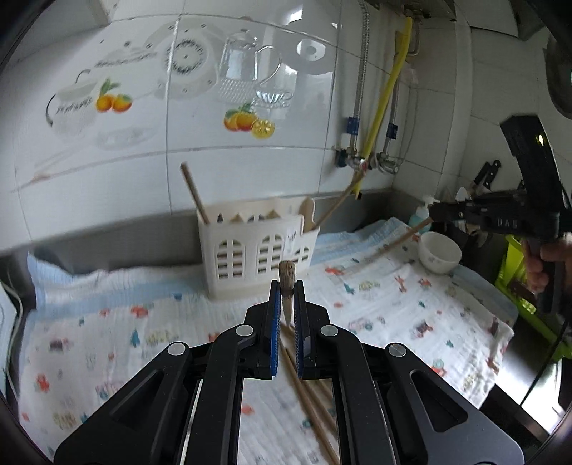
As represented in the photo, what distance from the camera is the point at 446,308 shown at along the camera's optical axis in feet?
1.15

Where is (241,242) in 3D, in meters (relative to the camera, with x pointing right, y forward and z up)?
(-0.064, 0.297, -0.015)

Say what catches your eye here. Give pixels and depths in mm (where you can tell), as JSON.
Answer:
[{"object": "white holder", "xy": [256, 250], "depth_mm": 315}, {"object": "loose chopsticks", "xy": [307, 386], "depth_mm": 222}, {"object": "chopstick", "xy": [287, 278], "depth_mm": 120}, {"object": "printed cloth", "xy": [107, 340]}]

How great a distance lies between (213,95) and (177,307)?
1.149 feet

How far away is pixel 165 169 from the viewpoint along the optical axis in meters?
0.32

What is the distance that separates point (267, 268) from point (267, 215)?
8.9cm

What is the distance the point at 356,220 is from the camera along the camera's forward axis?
609 millimetres

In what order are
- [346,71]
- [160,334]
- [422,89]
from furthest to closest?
[422,89], [346,71], [160,334]

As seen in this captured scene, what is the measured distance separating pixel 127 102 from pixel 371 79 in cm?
54.2

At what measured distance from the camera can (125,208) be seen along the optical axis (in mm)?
303

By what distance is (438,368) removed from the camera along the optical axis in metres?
0.23

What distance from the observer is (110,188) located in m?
0.27

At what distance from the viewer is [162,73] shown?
0.769 ft

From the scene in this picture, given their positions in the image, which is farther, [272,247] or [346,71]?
[346,71]

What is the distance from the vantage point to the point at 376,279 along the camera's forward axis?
0.43 meters

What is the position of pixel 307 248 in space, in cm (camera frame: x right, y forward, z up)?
(3.3, 37.6, -2.9)

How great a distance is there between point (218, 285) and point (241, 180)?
198 millimetres

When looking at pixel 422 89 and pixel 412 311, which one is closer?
pixel 412 311
